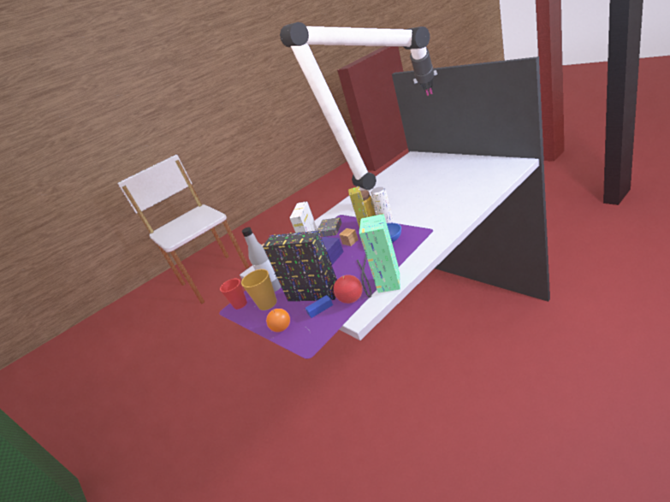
sensor-to-box near (301, 265) distance (centimeters) ... 124
the spot at pixel (570, 436) z distance from camera (centimeters) ... 147
distance from camera to the bottle near (259, 256) (centimeters) ... 135
the bottle near (259, 256) → the box near (301, 265) length (centimeters) ... 18
